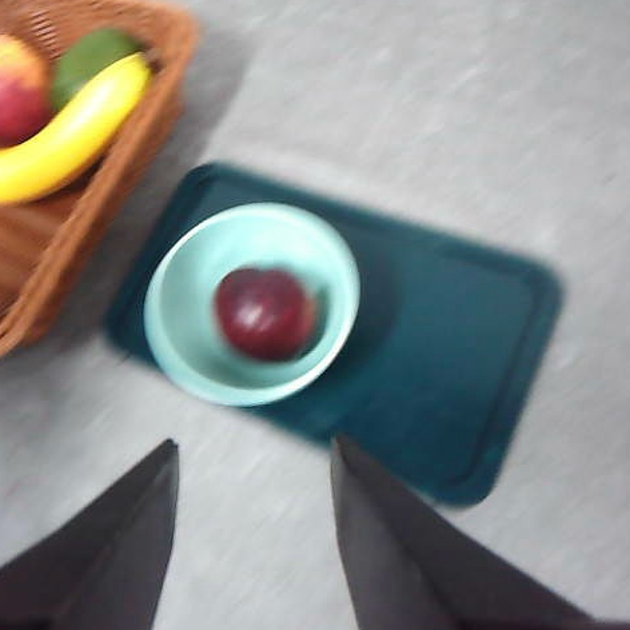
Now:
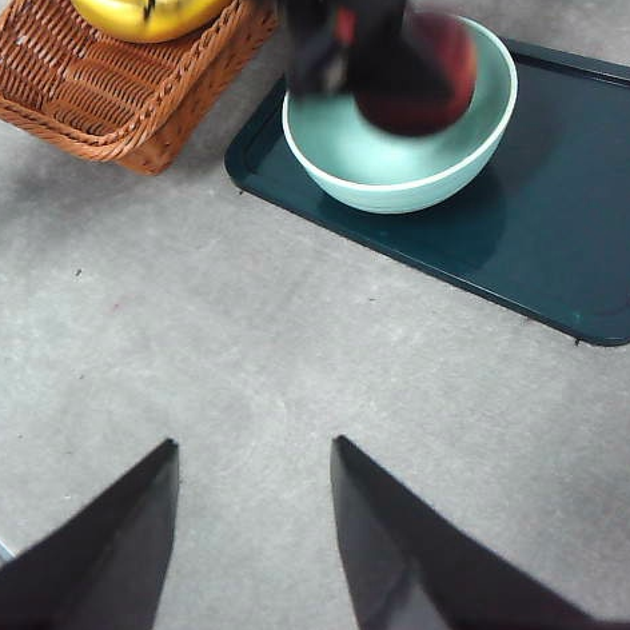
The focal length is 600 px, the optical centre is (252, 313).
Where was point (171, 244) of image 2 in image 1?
[58, 422]
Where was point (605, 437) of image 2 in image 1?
hidden
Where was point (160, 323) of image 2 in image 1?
[56, 511]
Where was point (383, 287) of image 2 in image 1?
[263, 459]
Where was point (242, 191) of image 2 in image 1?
[122, 361]
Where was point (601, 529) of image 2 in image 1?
out of view
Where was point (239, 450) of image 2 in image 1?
out of view
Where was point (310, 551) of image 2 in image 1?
out of view
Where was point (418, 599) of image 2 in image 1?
on the gripper
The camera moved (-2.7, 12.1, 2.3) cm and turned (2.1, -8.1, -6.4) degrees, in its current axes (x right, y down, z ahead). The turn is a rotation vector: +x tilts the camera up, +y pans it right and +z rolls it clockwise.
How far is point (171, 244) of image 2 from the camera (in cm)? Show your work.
Match in image 1: (58, 422)
Lens distortion: small
With the camera's turn undone = (58, 422) rotated by (-2.1, 8.1, 6.4) degrees = (135, 423)
Disparity in y = 423 − 244 = 179 px
Pixels from centre = 423 − 313 = 110 px
Depth = (focal length × move down − pixels from centre × move ahead) ÷ disparity = (600 × 12.1 − 110 × 2.3) ÷ 179 = (7260 − 253) ÷ 179 = 7007 ÷ 179 = 39.1 cm
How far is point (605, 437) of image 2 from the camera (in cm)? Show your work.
Match in image 1: hidden, so can't triangulate
Depth ≈ 27.5 cm
